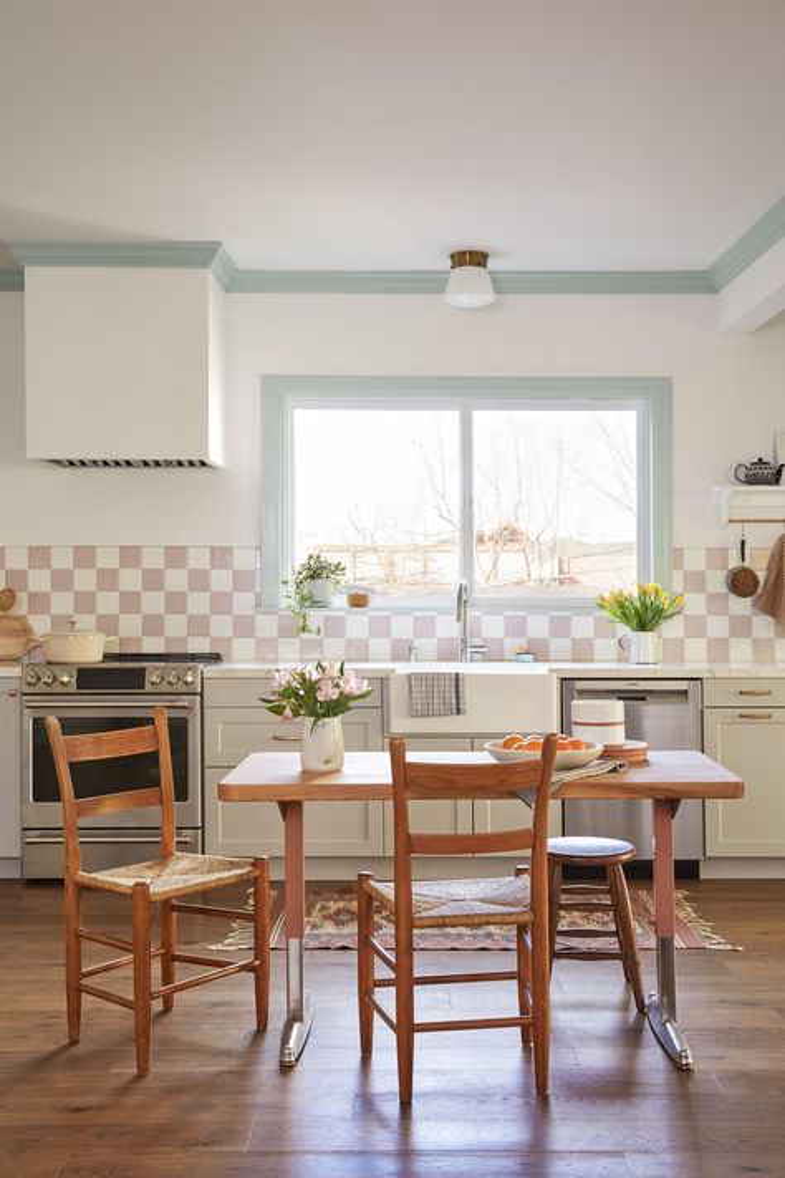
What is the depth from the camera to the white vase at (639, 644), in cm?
528.5
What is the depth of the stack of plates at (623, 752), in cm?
326.6
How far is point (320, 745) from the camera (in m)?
3.201
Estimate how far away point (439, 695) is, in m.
4.863
